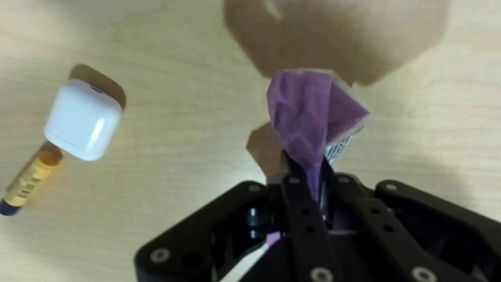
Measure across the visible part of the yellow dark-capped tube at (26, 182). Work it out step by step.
Physical size ≈ 1.5 cm
Edge pixels: (19, 176), (34, 189)
Apparent size = √((34 - 19)² + (189 - 176)²) = 20 px
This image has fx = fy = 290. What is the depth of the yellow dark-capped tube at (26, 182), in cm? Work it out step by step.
Depth = focal length × physical size / apparent size = 290 × 1.5 / 20 = 21.8 cm
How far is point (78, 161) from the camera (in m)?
0.236
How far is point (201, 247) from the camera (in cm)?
9.0
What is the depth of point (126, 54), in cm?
20.3
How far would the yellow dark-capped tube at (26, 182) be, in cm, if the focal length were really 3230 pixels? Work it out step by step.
Depth = focal length × physical size / apparent size = 3230 × 1.5 / 20 = 242.2 cm
